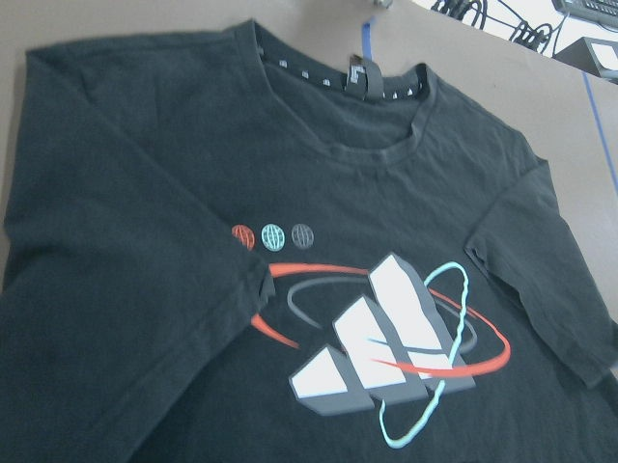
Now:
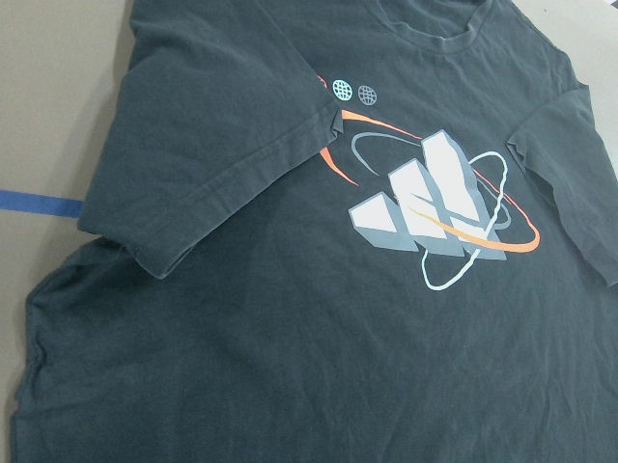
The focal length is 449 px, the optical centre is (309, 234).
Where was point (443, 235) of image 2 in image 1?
[402, 378]
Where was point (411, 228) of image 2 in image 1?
[365, 380]
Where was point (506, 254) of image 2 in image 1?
[474, 378]
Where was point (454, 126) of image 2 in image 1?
[404, 246]
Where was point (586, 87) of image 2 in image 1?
[546, 162]
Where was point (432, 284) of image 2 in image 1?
[393, 439]
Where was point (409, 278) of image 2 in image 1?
[366, 441]
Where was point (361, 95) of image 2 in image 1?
[295, 237]
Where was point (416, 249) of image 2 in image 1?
[372, 404]
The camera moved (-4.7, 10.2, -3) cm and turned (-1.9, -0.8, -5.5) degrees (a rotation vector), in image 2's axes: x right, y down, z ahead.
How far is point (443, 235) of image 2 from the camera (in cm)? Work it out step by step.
Same point in image 1: (402, 378)
Lens distortion: small
With the camera's turn undone = (402, 378) rotated by (1.9, 0.8, 5.5) degrees = (394, 371)
Disparity in y = 371 - 235 = 136 px
Pixels from centre = 371 - 234 = 137 px
Depth = (focal length · move down - pixels from centre · move ahead) / disparity = (449 · 10.2 - 137 · (-3)) / 136 = (4579.8 - (-411)) / 136 = 4990.8 / 136 = 36.7 cm
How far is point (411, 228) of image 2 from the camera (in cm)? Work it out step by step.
Same point in image 1: (365, 380)
Lens distortion: small
With the camera's turn undone = (365, 380) rotated by (1.9, 0.8, 5.5) degrees = (357, 369)
Disparity in y = 369 - 228 = 141 px
Pixels from centre = 369 - 234 = 135 px
Depth = (focal length · move down - pixels from centre · move ahead) / disparity = (449 · 10.2 - 135 · (-3)) / 141 = (4579.8 - (-405)) / 141 = 4984.8 / 141 = 35.4 cm
